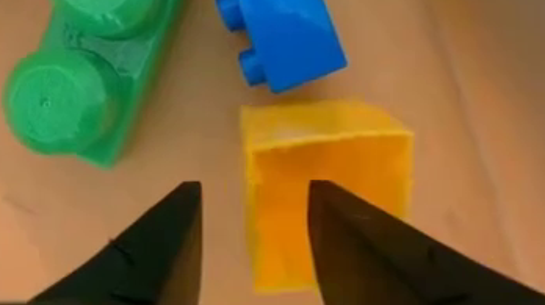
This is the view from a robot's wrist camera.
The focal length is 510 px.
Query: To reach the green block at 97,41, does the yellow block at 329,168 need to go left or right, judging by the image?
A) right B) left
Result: B)
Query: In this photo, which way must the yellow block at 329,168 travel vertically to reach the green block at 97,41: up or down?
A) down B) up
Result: B)
